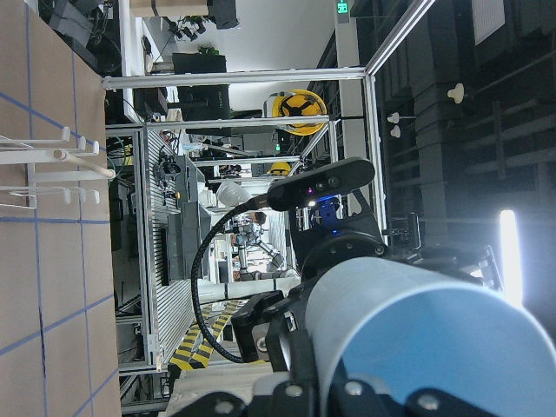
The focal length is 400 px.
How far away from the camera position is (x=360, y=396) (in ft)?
0.359

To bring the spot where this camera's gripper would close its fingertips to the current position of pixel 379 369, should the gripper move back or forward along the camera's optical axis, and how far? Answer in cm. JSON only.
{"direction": "forward", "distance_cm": 3.6}

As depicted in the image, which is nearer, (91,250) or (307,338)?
(307,338)

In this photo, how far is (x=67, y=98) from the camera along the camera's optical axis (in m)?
1.063

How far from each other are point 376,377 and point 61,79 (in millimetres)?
1115

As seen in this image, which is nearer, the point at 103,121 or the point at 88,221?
the point at 88,221

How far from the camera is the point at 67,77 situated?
107.1 cm

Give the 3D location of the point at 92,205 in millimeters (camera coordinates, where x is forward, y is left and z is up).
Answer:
(1193, 556, 14)

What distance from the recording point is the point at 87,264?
44.42 inches

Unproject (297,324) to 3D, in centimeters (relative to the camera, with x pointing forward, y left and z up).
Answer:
(22.0, -0.9, -6.2)

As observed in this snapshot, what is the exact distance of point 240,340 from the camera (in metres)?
0.230

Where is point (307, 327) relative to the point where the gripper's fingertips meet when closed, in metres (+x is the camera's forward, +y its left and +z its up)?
(0.007, 0.001, 0.009)

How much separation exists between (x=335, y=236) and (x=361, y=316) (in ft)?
0.531

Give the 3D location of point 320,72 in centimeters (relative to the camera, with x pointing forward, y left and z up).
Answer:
(137.9, -13.6, 47.1)

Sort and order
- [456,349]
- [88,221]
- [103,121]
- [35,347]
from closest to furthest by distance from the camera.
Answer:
[456,349], [35,347], [88,221], [103,121]

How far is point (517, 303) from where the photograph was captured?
0.488ft

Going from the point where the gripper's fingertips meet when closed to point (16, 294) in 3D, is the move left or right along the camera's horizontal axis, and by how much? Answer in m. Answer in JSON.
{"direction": "left", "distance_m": 0.525}

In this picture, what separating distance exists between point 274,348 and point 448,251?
109mm

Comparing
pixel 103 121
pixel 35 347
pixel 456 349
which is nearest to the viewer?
pixel 456 349

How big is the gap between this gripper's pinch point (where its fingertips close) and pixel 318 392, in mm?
39

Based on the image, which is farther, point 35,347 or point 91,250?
point 91,250

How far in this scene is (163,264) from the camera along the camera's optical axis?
6.710 feet

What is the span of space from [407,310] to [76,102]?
1.173 metres

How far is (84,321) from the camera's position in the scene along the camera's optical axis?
1085 millimetres

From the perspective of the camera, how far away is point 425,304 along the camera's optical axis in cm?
18.3

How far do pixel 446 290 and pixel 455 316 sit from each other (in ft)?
0.042

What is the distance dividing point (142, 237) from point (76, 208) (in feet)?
2.704
